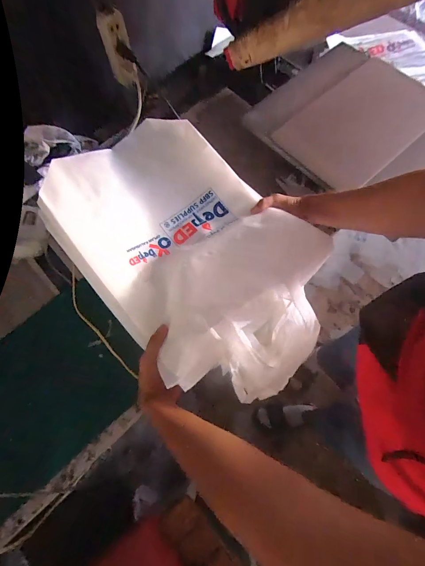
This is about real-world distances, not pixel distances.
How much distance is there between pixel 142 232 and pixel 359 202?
382mm

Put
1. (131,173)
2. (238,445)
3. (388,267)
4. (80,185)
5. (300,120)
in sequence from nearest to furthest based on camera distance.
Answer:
(238,445) → (80,185) → (131,173) → (300,120) → (388,267)

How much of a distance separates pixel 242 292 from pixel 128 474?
1114 millimetres

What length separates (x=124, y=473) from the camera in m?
1.155

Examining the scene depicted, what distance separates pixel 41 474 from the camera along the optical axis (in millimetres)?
508

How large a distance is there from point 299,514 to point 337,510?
0.031 metres

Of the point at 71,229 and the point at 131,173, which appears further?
the point at 131,173

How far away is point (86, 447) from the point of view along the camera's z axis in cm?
53.5

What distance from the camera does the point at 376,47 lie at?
2.776 feet

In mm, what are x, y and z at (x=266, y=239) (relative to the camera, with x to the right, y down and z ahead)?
(94, -75, 493)

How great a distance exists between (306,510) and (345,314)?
126.8 cm

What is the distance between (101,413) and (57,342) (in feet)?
0.576

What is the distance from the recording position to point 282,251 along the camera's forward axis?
18.90 inches

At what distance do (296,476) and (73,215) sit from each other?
0.500 metres

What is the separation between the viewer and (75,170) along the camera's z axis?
1.729ft

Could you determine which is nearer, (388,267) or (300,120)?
(300,120)

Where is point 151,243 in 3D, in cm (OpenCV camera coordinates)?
(-11.6, -7.5, 54.1)

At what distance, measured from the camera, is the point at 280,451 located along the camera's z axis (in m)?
1.162

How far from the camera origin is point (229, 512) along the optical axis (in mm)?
267

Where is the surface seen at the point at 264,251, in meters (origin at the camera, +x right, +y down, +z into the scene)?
(0.089, -0.054, 0.482)

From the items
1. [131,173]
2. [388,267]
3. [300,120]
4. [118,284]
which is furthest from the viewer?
[388,267]

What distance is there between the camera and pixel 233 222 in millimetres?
546

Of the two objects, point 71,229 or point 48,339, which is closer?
point 71,229
